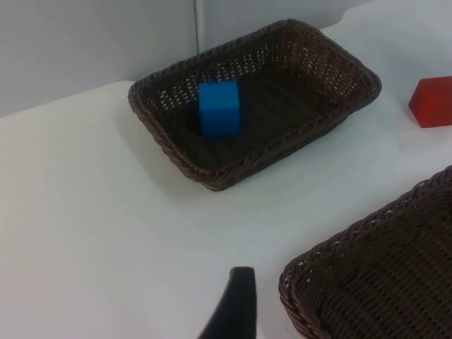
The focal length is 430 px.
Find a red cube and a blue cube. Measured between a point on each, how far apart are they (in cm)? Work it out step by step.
Red cube: at (431, 104), depth ≈ 58.0 cm
Blue cube: at (219, 97), depth ≈ 54.4 cm
Difference across the image ≈ 28.0 cm
Depth difference = 58.0 - 54.4 = 3.6 cm
Total distance = sqrt(difference across the image^2 + depth difference^2) = sqrt(28.0^2 + 3.6^2) = 28.2 cm
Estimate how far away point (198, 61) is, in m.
0.583
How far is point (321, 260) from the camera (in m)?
0.424
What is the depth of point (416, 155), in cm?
58.0
